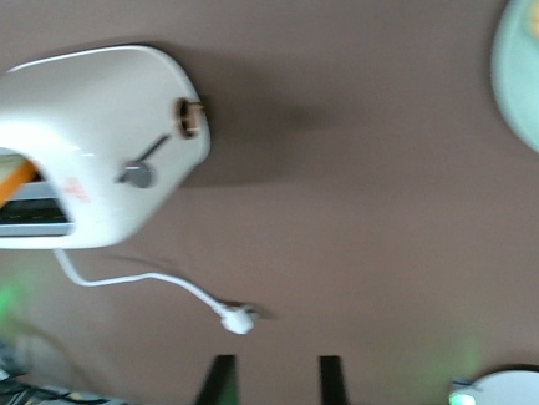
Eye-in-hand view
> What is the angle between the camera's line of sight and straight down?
~42 degrees
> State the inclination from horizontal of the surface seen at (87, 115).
~86 degrees
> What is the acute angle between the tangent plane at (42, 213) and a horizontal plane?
~37 degrees
